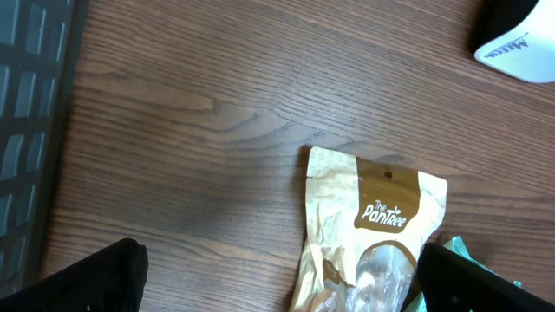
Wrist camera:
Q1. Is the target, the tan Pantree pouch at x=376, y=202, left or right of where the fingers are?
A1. right

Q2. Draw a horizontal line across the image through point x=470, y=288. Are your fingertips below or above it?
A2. above

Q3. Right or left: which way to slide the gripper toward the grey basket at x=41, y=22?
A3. left

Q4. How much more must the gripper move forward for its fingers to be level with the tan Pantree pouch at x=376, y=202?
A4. 0.124 metres

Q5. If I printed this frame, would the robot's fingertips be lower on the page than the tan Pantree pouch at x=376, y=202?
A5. yes

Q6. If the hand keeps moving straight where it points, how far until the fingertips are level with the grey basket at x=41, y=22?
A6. 0.105 metres

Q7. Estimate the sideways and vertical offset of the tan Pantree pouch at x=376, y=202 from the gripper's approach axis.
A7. right by 0.082 metres; down by 0.066 metres

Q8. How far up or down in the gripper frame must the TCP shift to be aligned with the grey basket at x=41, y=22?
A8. up by 0.071 metres

